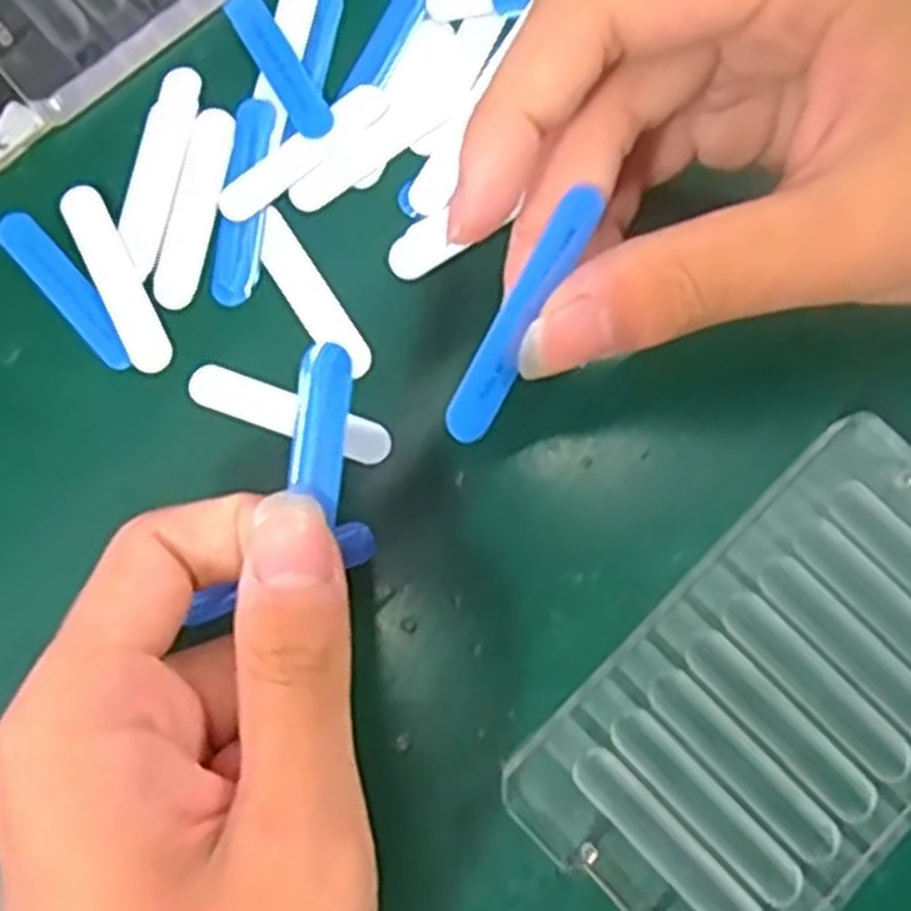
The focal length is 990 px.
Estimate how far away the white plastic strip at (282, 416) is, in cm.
23.8
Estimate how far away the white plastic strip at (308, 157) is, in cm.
25.0
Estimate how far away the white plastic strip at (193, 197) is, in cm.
24.8
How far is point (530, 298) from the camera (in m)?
0.178
